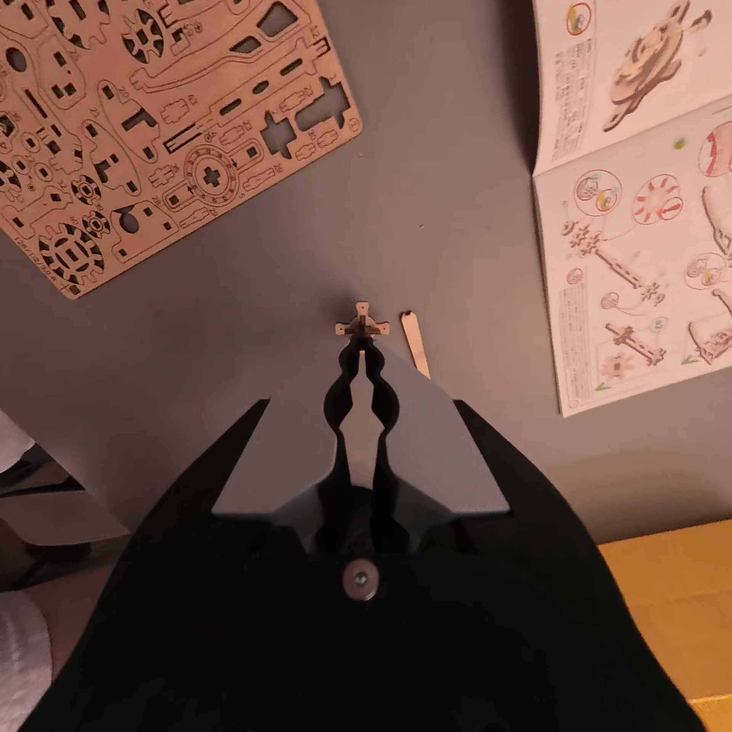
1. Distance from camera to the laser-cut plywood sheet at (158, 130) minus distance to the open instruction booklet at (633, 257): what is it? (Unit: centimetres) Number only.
-3.0
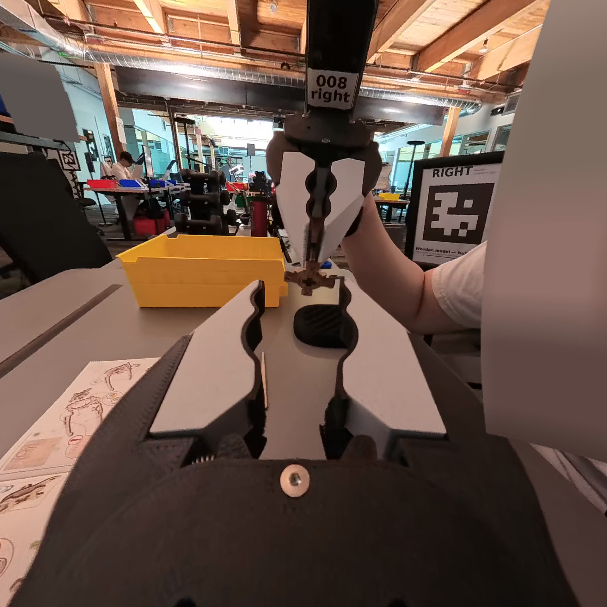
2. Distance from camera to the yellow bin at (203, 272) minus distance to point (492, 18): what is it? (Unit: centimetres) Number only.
-304.7
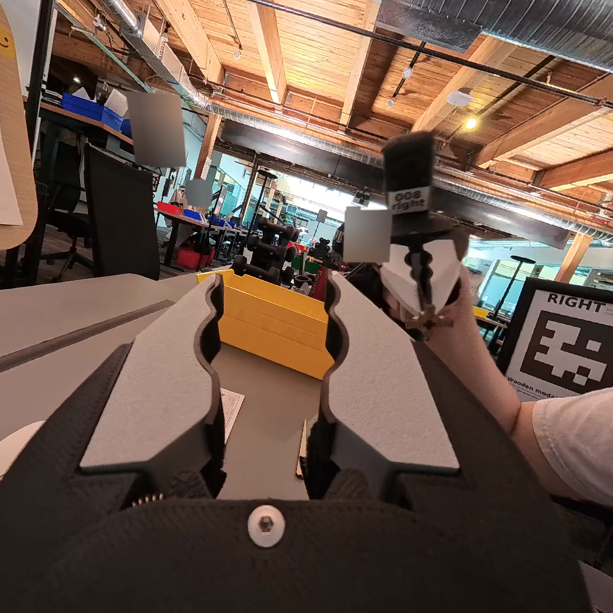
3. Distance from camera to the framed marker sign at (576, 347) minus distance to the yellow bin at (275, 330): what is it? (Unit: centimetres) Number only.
19.3
